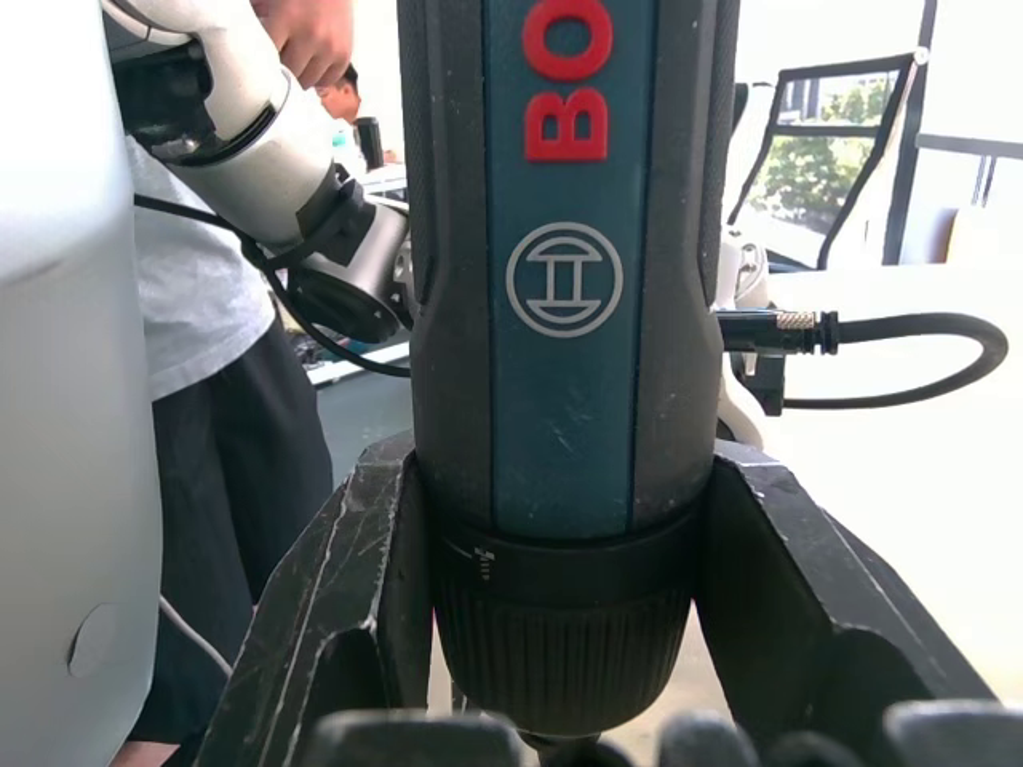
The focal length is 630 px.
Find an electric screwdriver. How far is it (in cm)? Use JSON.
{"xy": [569, 120], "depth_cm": 6.1}
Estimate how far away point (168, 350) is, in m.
0.527
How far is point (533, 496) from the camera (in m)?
0.071
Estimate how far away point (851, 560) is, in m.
0.063
